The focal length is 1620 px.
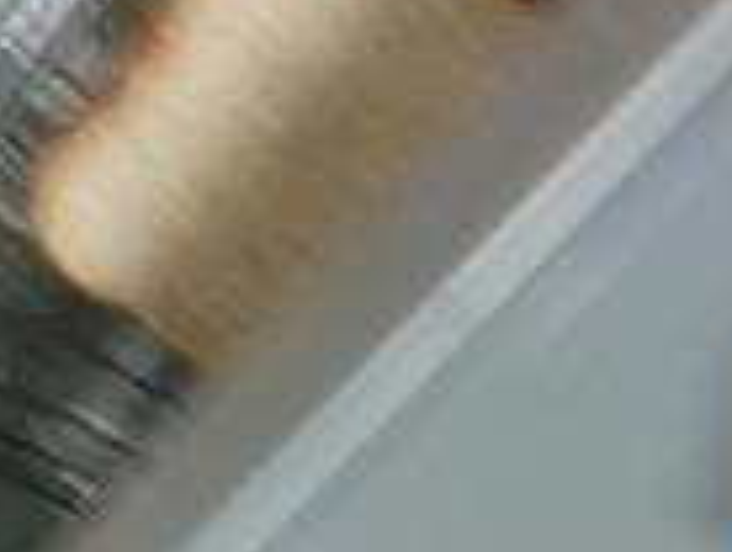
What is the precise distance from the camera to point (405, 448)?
24.2 centimetres

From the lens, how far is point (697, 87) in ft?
0.710

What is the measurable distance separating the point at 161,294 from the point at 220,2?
65 mm

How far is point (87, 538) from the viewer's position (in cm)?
26.8

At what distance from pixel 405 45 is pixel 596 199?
3.90 inches

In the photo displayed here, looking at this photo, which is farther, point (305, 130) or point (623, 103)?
point (305, 130)

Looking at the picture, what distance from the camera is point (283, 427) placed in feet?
0.800

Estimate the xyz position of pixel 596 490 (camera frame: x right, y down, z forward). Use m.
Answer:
(0.036, 0.034, 0.255)

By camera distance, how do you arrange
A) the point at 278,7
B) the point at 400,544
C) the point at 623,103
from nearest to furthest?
the point at 623,103
the point at 400,544
the point at 278,7

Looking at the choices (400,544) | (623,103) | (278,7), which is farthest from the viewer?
(278,7)

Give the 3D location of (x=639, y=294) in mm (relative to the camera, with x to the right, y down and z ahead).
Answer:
(39, 3, 233)

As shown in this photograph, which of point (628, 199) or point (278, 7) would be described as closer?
point (628, 199)

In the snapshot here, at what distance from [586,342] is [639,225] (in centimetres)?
2.0

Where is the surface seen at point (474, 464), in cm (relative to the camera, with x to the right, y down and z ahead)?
(1.7, 2.9, 24.6)

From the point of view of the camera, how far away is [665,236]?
0.228 metres

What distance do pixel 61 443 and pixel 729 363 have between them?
0.785 feet

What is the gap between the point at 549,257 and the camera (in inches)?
8.95

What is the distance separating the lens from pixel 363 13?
0.308 m

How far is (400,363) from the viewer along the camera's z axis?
0.235 metres

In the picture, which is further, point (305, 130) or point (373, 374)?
point (305, 130)

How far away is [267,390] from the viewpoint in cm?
24.7

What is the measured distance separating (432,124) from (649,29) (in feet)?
0.362

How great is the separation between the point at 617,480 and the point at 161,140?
11.5 centimetres
